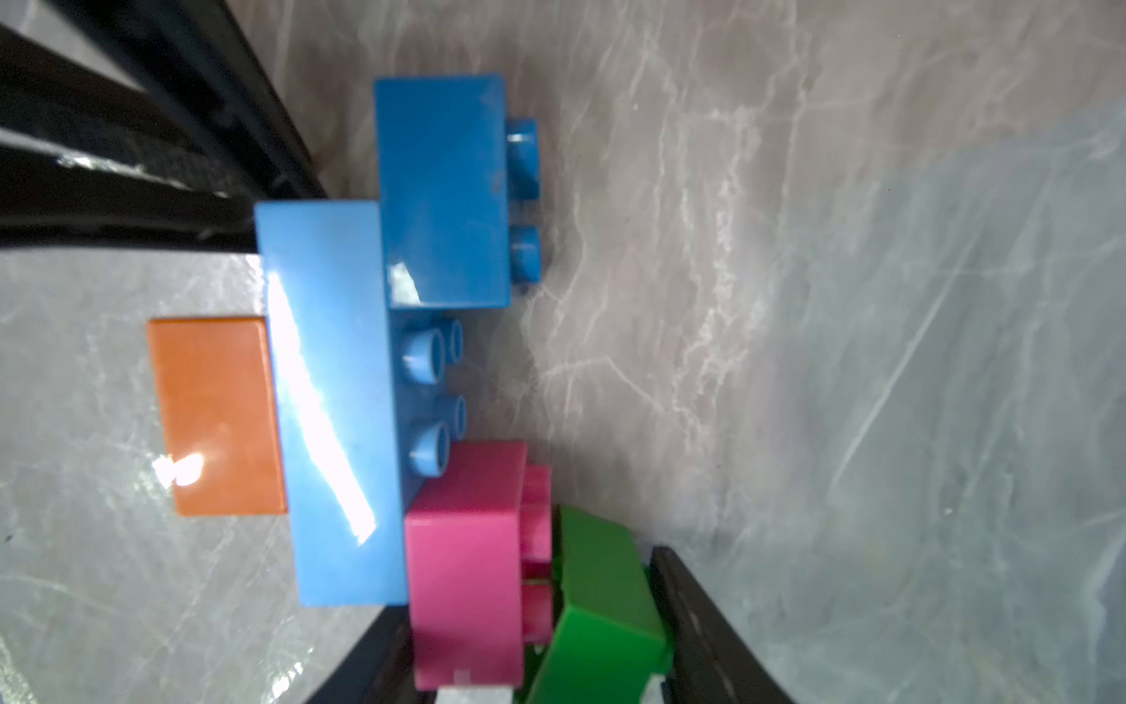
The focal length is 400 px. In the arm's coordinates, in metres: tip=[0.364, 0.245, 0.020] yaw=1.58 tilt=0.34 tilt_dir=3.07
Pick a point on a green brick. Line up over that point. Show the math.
Green brick: at (611, 646)
Where the gripper would land: (553, 568)
Gap right in the image ~ 0.009 m
Gap up in the image ~ 0.004 m
Image right, in the arm's axes = (cos(yaw), sin(yaw)) = (cos(1.58), sin(1.58)) = (-0.009, 1.000)
Image up, in the arm's axes = (-sin(yaw), cos(yaw)) = (-1.000, -0.009)
Move = gap right * image right + gap up * image up = 0.009 * (-0.009, 1.000) + 0.004 * (-1.000, -0.009) = (-0.004, 0.009) m
New position = tip + move = (0.364, 0.245) + (-0.004, 0.009) = (0.360, 0.254) m
Length of the move = sqrt((-0.004)**2 + 0.009**2) = 0.010 m
Lined up already (within 0.02 m)? 0.010 < 0.02, so yes
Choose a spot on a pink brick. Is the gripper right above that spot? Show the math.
Pink brick: at (471, 521)
Where the gripper would land: (553, 568)
Gap right in the image ~ -0.015 m
Gap up in the image ~ 0.026 m
Image right, in the arm's axes = (cos(yaw), sin(yaw)) = (cos(1.58), sin(1.58)) = (-0.009, 1.000)
Image up, in the arm's axes = (-sin(yaw), cos(yaw)) = (-1.000, -0.009)
Move = gap right * image right + gap up * image up = -0.015 * (-0.009, 1.000) + 0.026 * (-1.000, -0.009) = (-0.026, -0.015) m
New position = tip + move = (0.364, 0.245) + (-0.026, -0.015) = (0.338, 0.230) m
Length of the move = sqrt((-0.026)**2 + (-0.015)**2) = 0.030 m
Lined up (within 0.02 m)? 0.030 >= 0.02, so no
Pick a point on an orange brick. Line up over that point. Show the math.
Orange brick: at (224, 421)
Where the gripper would land: (553, 568)
Gap right in the image ~ -0.055 m
Gap up in the image ~ 0.043 m
Image right, in the arm's axes = (cos(yaw), sin(yaw)) = (cos(1.58), sin(1.58)) = (-0.009, 1.000)
Image up, in the arm's axes = (-sin(yaw), cos(yaw)) = (-1.000, -0.009)
Move = gap right * image right + gap up * image up = -0.055 * (-0.009, 1.000) + 0.043 * (-1.000, -0.009) = (-0.043, -0.055) m
New position = tip + move = (0.364, 0.245) + (-0.043, -0.055) = (0.321, 0.190) m
Length of the move = sqrt((-0.043)**2 + (-0.055)**2) = 0.070 m
Lined up already (within 0.02 m)? 0.070 >= 0.02, so no
